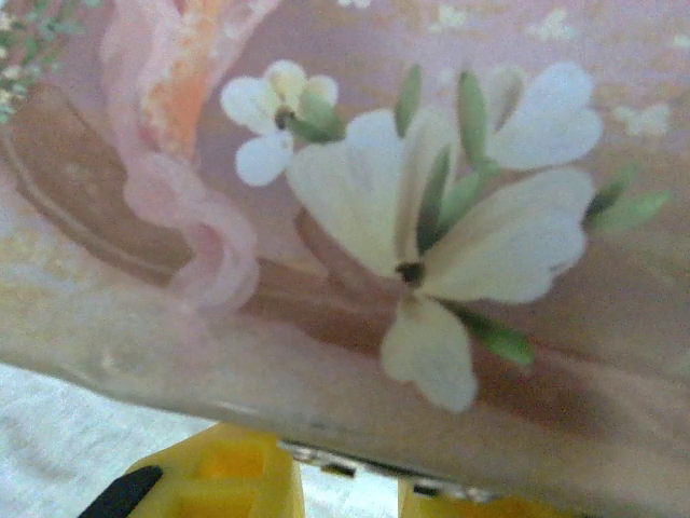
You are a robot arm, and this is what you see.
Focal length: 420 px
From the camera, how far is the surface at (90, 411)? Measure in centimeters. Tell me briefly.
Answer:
The depth of the surface at (90, 411) is 15.2 centimeters.
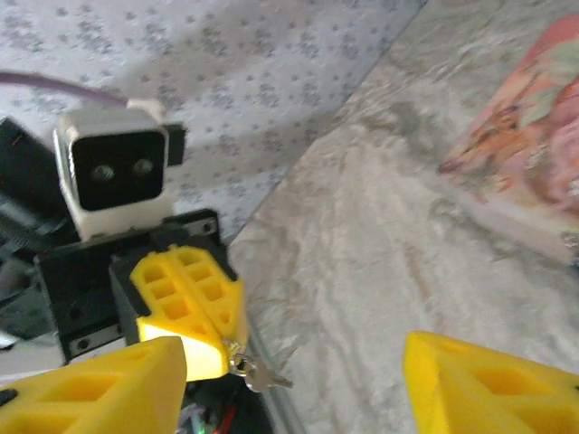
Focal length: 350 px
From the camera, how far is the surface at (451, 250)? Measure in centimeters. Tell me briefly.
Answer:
The depth of the surface at (451, 250) is 35.7 centimeters.
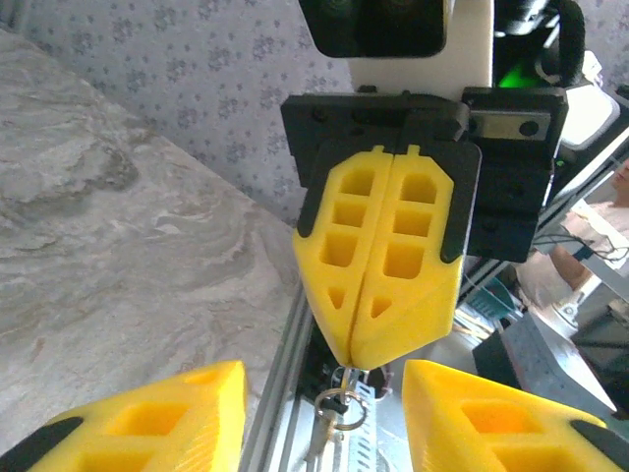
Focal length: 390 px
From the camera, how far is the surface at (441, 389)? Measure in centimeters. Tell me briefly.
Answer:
The depth of the surface at (441, 389) is 7.4 centimeters.
